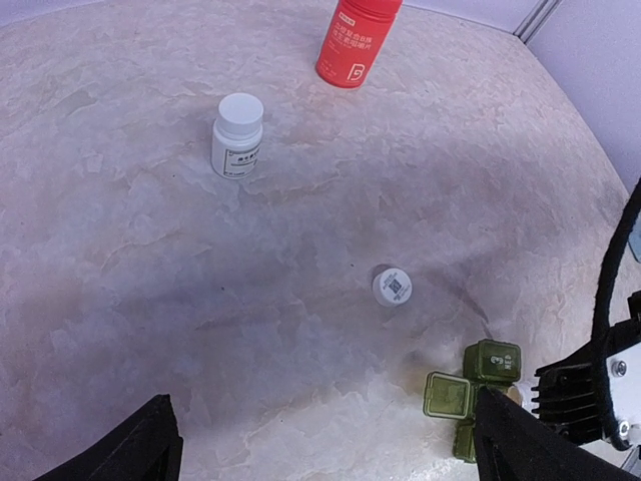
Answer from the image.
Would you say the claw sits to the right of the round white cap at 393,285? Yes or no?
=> No.
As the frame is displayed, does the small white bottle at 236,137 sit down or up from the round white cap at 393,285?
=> Up.
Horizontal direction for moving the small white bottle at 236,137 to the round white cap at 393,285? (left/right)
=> Right.
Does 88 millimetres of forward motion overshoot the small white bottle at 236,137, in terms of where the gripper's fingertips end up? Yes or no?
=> No.
